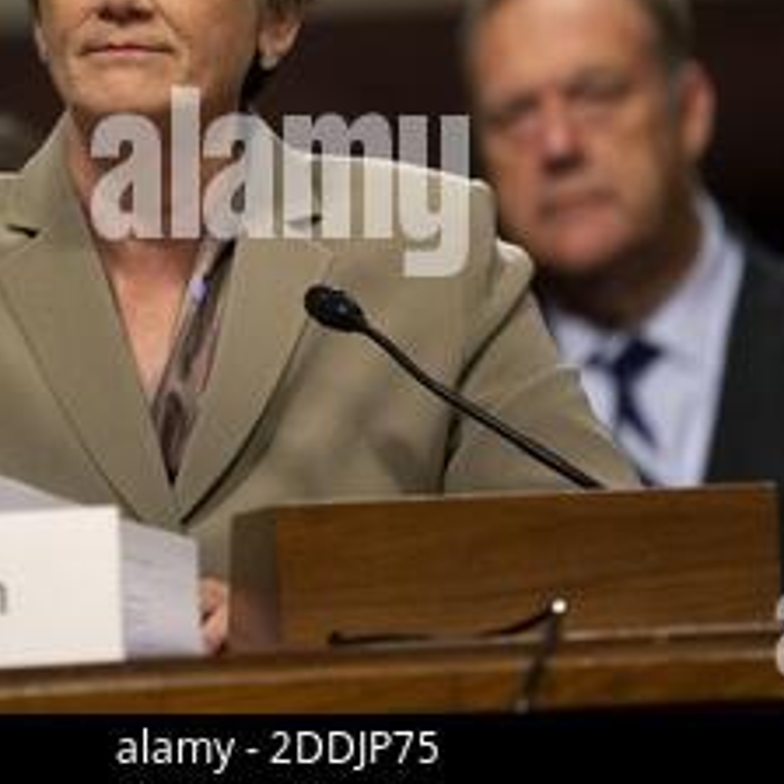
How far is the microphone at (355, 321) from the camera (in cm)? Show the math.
Edge pixels: (304, 294), (603, 485)
True span across the line of sight ≈ 19.1 cm
Span in the image = sqrt((603 - 304)^2 + (485 - 294)^2) = 355 px
Focal length ≈ 9100 px
Distance = focal length * true span / span in the image = 9100 * 19.1 / 355 = 489.6 cm
